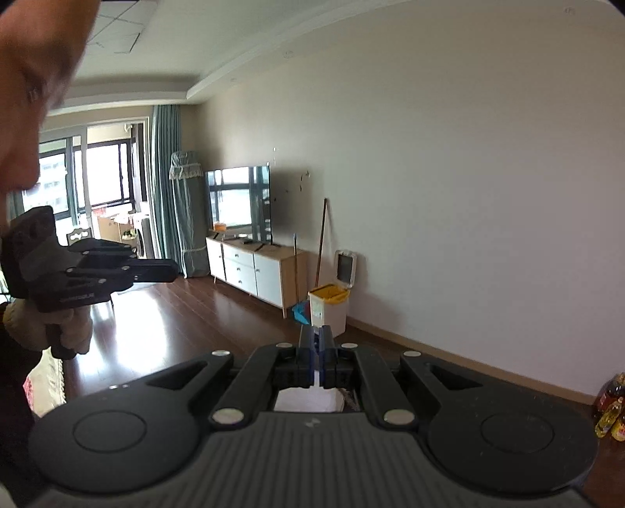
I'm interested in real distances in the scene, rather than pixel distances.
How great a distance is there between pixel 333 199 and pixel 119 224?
4291mm

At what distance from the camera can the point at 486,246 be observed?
1.50 meters

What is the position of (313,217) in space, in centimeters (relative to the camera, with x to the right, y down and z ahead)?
(0.2, -37.5, 242.7)

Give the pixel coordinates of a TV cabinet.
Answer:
(254, 270)

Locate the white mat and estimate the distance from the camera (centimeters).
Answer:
(305, 399), 80.5 centimeters

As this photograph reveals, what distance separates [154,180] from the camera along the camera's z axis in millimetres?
3351

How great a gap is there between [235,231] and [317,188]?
1227 millimetres

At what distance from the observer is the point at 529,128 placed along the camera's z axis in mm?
1121

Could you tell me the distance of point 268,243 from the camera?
2.77m

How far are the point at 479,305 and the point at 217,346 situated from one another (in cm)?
195.6

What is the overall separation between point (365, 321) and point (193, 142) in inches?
128.57

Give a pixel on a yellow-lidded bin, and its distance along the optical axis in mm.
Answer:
[328,309], 2125 mm

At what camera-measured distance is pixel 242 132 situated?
2847mm

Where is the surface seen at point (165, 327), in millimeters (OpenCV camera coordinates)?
(-1394, 614, 2455)

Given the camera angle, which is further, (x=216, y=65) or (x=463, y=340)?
(x=216, y=65)

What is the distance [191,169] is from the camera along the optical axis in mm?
3282

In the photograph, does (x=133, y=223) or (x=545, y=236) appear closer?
(x=545, y=236)

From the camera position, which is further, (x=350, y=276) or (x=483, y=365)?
(x=350, y=276)

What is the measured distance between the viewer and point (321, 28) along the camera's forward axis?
157.1cm

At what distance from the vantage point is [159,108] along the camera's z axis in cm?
308.7
